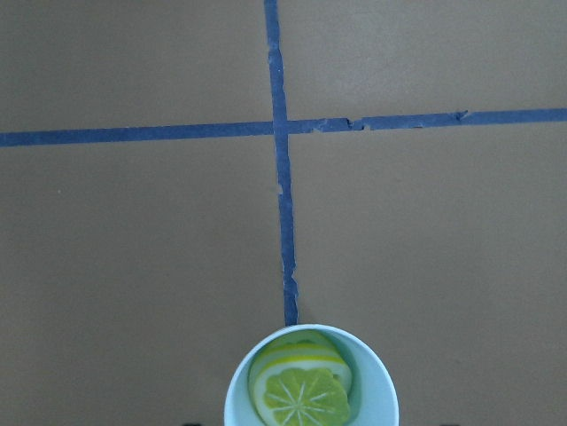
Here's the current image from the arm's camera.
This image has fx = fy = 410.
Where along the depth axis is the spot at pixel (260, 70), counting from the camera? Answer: 29.1 centimeters.
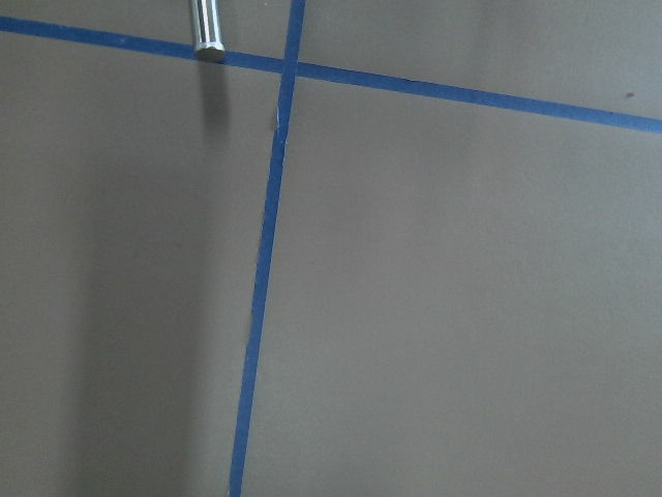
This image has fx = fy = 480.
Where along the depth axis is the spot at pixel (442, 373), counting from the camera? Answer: 37.1 centimeters.
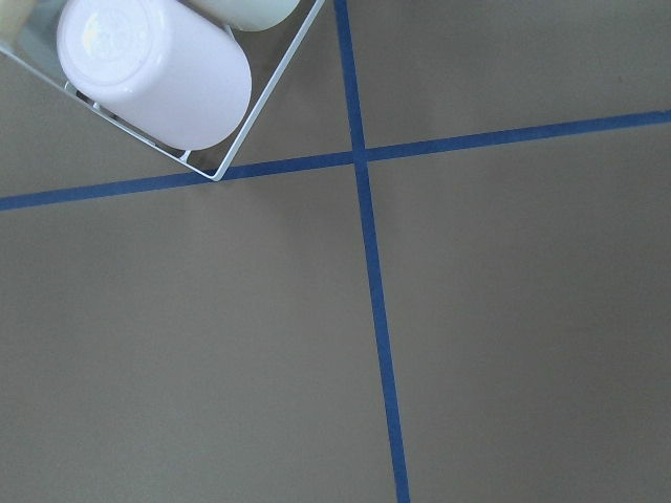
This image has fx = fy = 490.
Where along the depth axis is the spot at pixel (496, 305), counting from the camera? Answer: 38.8 centimeters.
